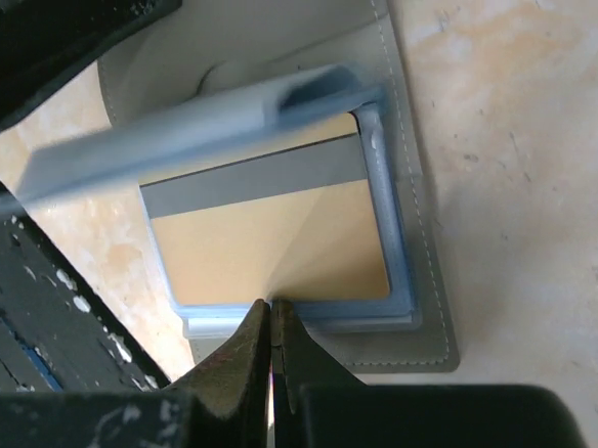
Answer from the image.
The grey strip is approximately 1.3 cm in width.
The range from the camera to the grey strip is 13.1 cm.
